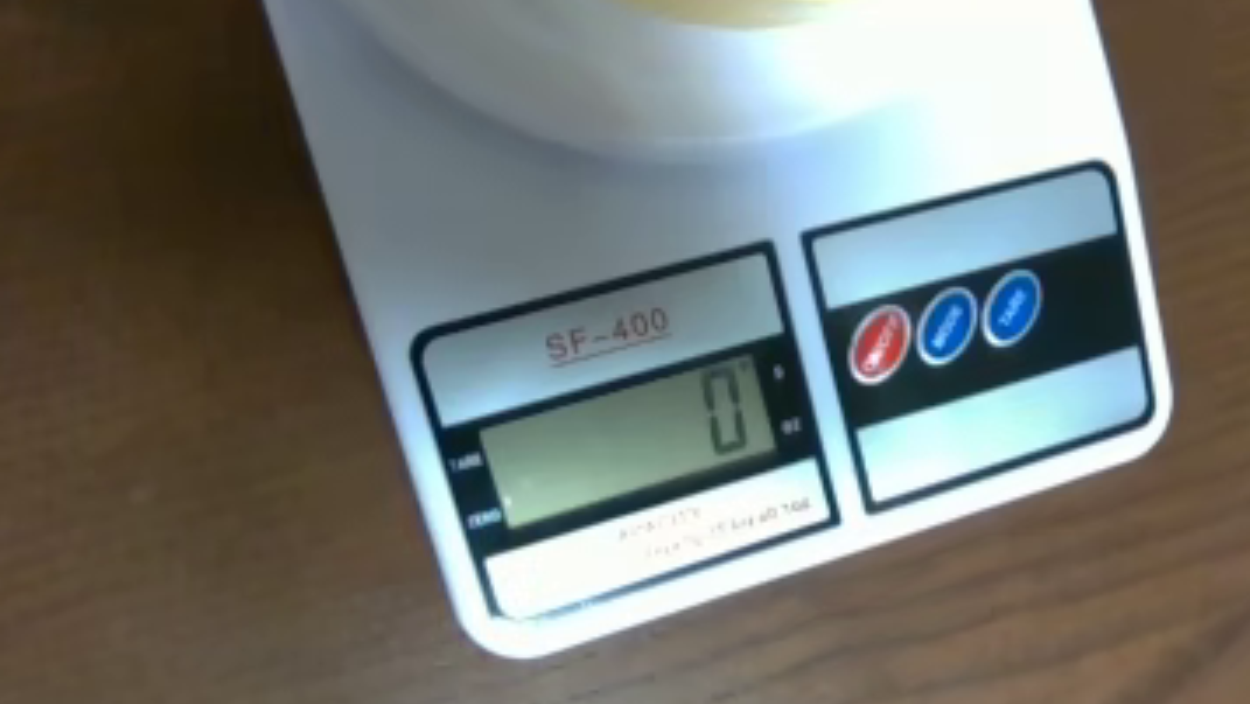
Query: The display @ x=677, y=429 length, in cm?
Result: Best guess, 5.1 centimetres.
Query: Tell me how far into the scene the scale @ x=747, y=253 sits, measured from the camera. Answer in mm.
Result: Close to 209 millimetres.
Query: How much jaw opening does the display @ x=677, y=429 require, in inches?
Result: Approximately 0.7 inches.
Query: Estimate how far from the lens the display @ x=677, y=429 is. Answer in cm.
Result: Close to 20.9 centimetres.
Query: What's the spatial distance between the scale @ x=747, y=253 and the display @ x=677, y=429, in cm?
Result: Somewhere around 3.5 centimetres.
